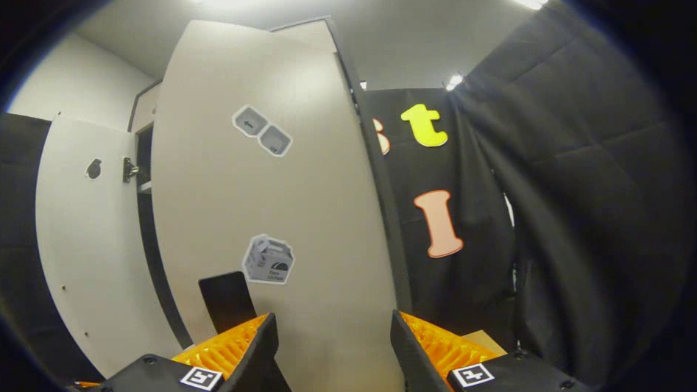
Prompt: depth of the point at (262, 126)
1) 5.9 in 2) 10.9 in
Response: 2)

Prompt: depth of the point at (299, 173)
1) 6.5 in 2) 10.9 in
Response: 2)

Prompt: depth of the point at (313, 258)
1) 3.3 in 2) 5.9 in 3) 18.4 in 4) 10.4 in
Response: 4)

Prompt: depth of the point at (394, 132)
1) 20.4 in 2) 10.3 in 3) 40.3 in
Response: 3)

Prompt: depth of the point at (483, 187)
1) 18.1 in 2) 74.4 in 3) 150.9 in 4) 36.7 in
Response: 4)

